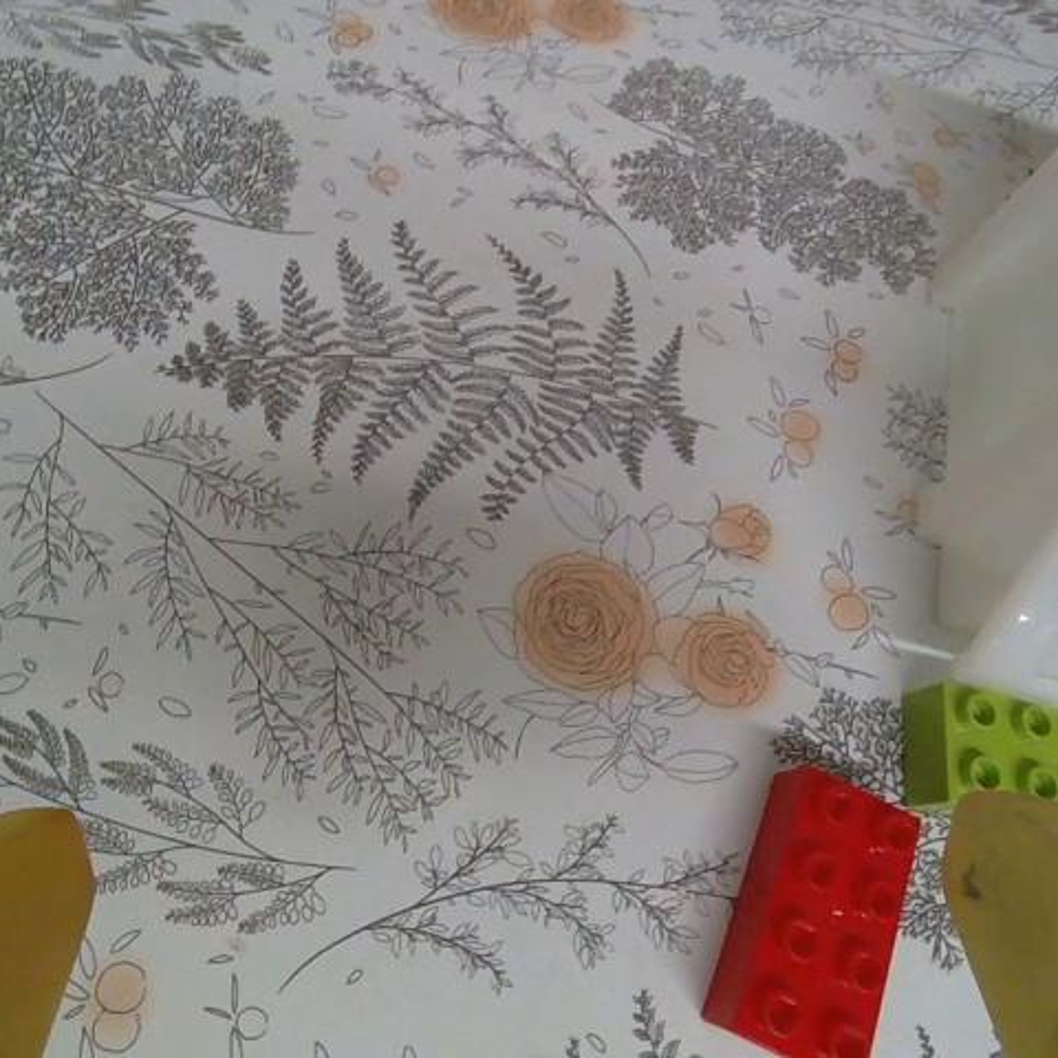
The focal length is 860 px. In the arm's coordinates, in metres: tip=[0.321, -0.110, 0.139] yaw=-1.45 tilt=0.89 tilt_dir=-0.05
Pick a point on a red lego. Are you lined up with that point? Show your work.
Red lego: at (807, 948)
Spot straight below the gripper: (409, 882)
Offset right in the picture ≈ 0.088 m
Offset up in the picture ≈ -0.016 m
Picture right, in the arm's axes = (cos(yaw), sin(yaw)) = (cos(-1.45), sin(-1.45)) = (0.121, -0.993)
Picture up, in the arm's axes = (-sin(yaw), cos(yaw)) = (0.993, 0.121)
Move = offset right × picture right + offset up × picture up = 0.088 × (0.121, -0.993) + (-0.016) × (0.993, 0.121) = (-0.005, -0.089) m
Goal = tip + move = (0.321, -0.110) + (-0.005, -0.089) = (0.316, -0.199) m
Distance to move = √((-0.005)² + (-0.089)²) = 0.089 m
Lined up (within 0.02 m)? 0.089 ≥ 0.02, so no
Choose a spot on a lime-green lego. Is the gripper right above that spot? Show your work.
Lime-green lego: at (968, 739)
Spot straight below the gripper: (409, 882)
Offset right in the picture ≈ 0.141 m
Offset up in the picture ≈ 0.032 m
Picture right, in the arm's axes = (cos(yaw), sin(yaw)) = (cos(-1.45), sin(-1.45)) = (0.121, -0.993)
Picture up, in the arm's axes = (-sin(yaw), cos(yaw)) = (0.993, 0.121)
Move = offset right × picture right + offset up × picture up = 0.141 × (0.121, -0.993) + 0.032 × (0.993, 0.121) = (0.049, -0.136) m
Goal = tip + move = (0.321, -0.110) + (0.049, -0.136) = (0.370, -0.246) m
Distance to move = √(0.049² + (-0.136)²) = 0.145 m
Lined up (within 0.02 m)? 0.145 ≥ 0.02, so no
